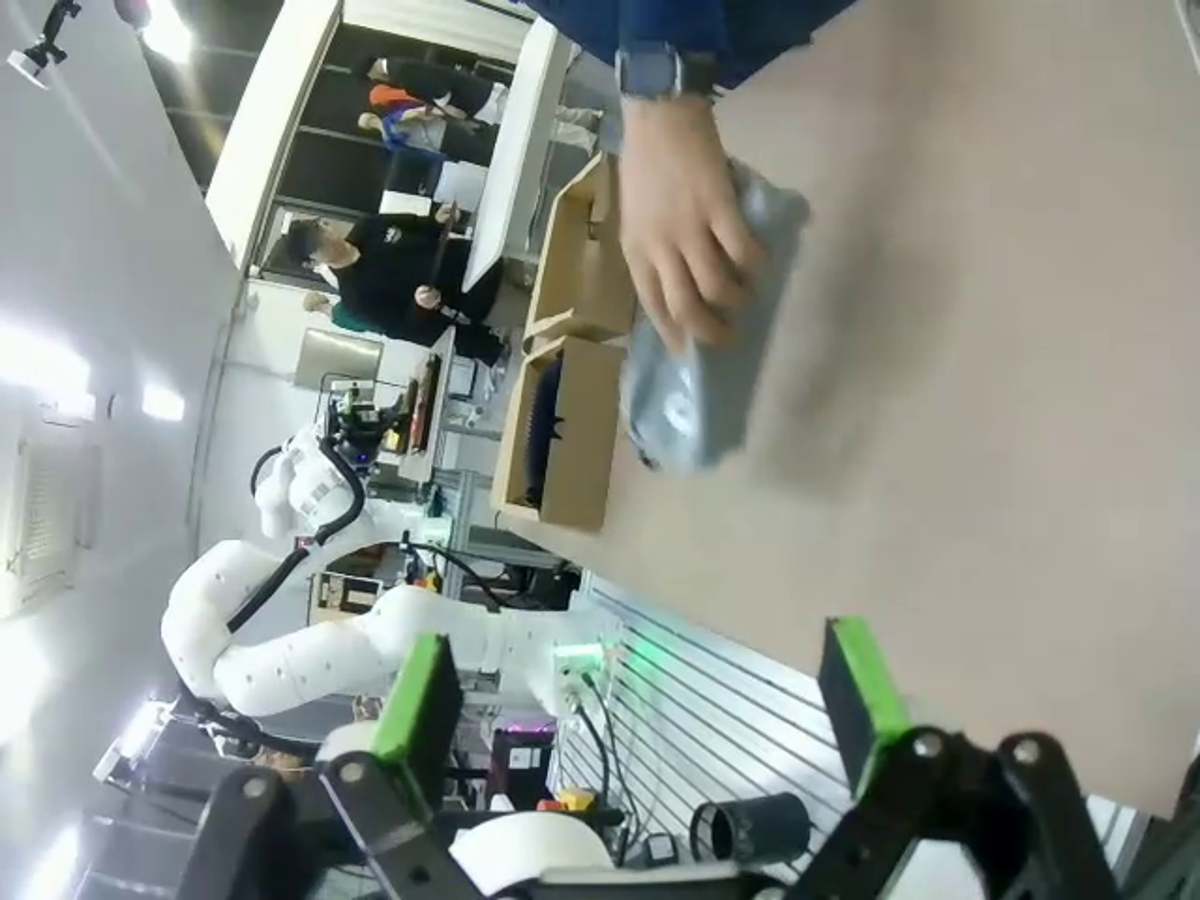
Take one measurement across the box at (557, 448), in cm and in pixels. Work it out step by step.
Physical span ≈ 23.7 cm
Edge pixels: (544, 523), (577, 338)
Span in the image = √((577 − 544)² + (523 − 338)²) = 188 px
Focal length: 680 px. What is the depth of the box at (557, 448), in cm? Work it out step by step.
Depth = focal length × physical span / span in the image = 680 × 23.7 / 188 = 85.7 cm
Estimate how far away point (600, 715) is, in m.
1.05
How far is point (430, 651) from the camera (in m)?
0.14
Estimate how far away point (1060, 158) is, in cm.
31.3
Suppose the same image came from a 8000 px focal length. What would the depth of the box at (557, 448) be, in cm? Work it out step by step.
Depth = focal length × physical span / span in the image = 8000 × 23.7 / 188 = 1008.5 cm
